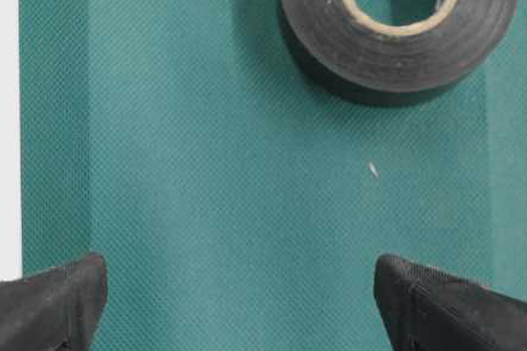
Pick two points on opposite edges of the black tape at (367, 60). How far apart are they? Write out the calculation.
Physical span ~ 6.5 cm
Edges: (284, 31), (505, 31)
Span in pixels = 505 - 284 = 221 px
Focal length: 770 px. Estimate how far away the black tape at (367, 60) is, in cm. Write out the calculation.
Distance from the camera = focal length * physical span / span in pixels = 770 * 6.5 / 221 = 22.6 cm
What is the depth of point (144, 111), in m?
0.240
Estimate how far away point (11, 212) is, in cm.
19.3
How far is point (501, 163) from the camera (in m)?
0.238
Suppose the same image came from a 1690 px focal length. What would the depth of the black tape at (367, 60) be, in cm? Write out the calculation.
Distance from the camera = focal length * physical span / span in pixels = 1690 * 6.5 / 221 = 49.7 cm
